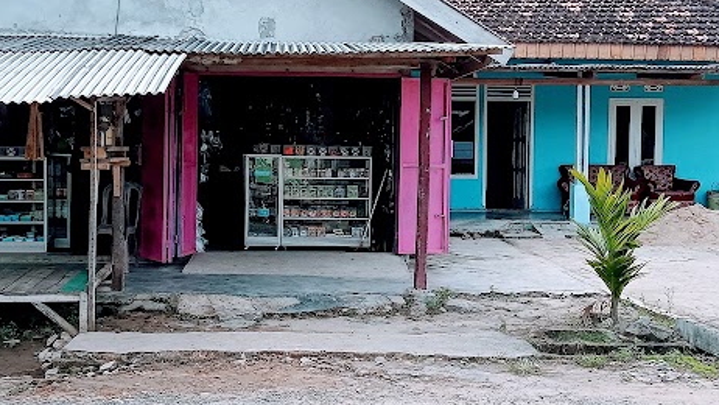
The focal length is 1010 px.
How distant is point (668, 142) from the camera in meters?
18.1

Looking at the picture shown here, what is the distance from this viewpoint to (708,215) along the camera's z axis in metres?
16.8

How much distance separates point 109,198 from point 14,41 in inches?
90.2

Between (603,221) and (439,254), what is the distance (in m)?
4.79

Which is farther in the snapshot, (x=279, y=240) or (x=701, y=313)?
(x=279, y=240)

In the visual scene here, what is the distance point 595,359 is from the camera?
818cm

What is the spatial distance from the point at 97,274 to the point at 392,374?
3619 mm

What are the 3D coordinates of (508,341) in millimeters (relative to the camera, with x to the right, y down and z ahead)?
(1245, 1169, 8551)

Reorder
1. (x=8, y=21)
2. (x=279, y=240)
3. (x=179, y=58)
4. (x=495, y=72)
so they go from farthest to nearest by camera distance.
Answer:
1. (x=495, y=72)
2. (x=279, y=240)
3. (x=8, y=21)
4. (x=179, y=58)

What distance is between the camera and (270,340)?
845cm

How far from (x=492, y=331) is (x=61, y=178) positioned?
226 inches

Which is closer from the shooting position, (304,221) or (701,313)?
(701,313)

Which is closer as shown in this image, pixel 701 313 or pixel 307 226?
pixel 701 313

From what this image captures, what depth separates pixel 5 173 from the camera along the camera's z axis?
11.7 m

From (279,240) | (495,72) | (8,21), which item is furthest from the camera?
(495,72)

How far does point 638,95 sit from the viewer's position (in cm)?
1798

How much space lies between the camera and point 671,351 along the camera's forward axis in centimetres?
850

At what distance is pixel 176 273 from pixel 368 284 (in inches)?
85.7

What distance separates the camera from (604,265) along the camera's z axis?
8.91 meters

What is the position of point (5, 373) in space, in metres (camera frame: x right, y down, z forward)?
(-2.72, 1.31, 7.62)

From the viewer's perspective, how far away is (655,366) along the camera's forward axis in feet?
26.2

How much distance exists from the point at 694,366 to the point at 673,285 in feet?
14.1

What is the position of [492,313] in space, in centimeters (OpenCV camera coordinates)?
(129, 108, 992)
